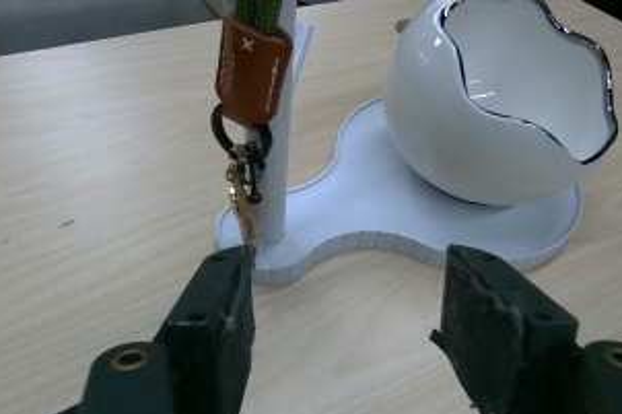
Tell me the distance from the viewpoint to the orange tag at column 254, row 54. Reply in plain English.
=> I'd estimate 5.6 inches.
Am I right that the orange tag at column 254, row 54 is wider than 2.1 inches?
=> no
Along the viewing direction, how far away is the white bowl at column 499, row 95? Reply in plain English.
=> I'd say 11.9 inches.
